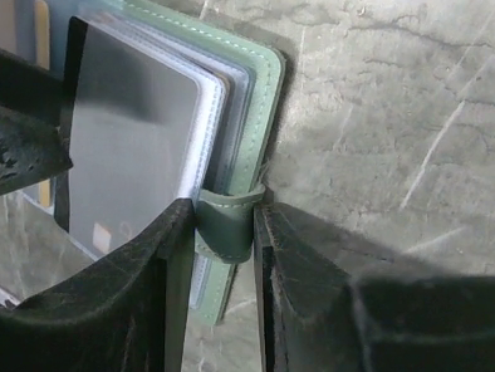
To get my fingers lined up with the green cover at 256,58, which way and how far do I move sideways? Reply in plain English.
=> Measured left/right from the fingertips, the green cover sits 0.007m right.
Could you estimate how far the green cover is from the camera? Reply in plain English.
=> The camera's distance to the green cover comes out to 0.135m.
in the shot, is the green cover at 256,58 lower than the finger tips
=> No.
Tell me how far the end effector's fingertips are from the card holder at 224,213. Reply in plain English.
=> The distance from the fingertips to the card holder at 224,213 is 0.004m.
